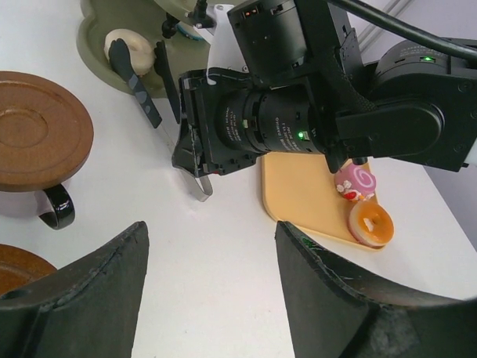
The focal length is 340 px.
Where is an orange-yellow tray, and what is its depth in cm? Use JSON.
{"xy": [297, 189], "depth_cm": 50.4}
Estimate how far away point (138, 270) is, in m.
0.125
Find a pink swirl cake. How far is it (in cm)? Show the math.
Pixel: (355, 182)
Opposite edges: (334, 181), (376, 181)
Apparent size = 376 - 334 = 42 px
True size: about 6.5 cm
Depth = focal length * true size / apparent size = 340 * 6.5 / 42 = 52.6 cm
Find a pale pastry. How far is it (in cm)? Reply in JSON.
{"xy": [137, 43], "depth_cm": 45.9}
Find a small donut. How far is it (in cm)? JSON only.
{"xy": [370, 224], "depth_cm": 48.9}
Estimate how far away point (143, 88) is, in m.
0.433
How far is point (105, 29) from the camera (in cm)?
48.9
